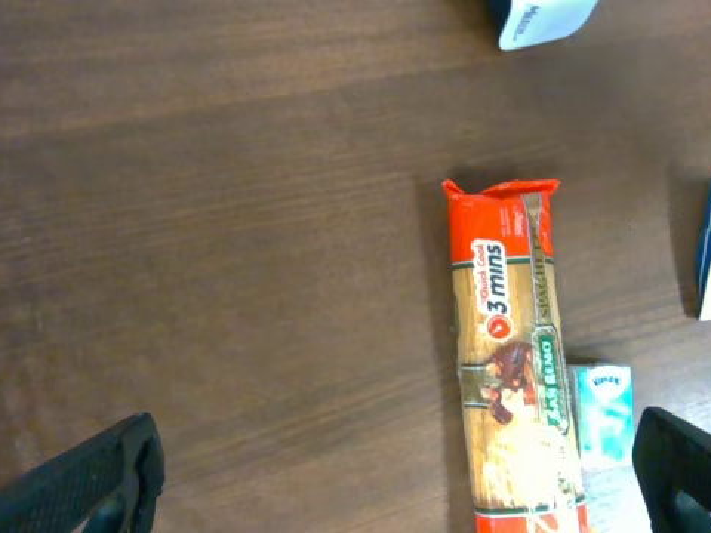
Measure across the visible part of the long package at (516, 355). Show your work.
True size: about 7.9 cm
Edges: (458, 361), (562, 352)
Size in the image = sqrt((562 - 458)^2 + (361 - 352)^2) = 104 px
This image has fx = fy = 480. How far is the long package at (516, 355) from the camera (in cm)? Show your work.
Depth = focal length * true size / size in the image = 480 * 7.9 / 104 = 36.5 cm
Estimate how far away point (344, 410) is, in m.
0.361
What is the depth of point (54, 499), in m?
0.067
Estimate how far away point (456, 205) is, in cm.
37.0
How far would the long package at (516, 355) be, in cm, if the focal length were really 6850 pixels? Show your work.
Depth = focal length * true size / size in the image = 6850 * 7.9 / 104 = 520.3 cm
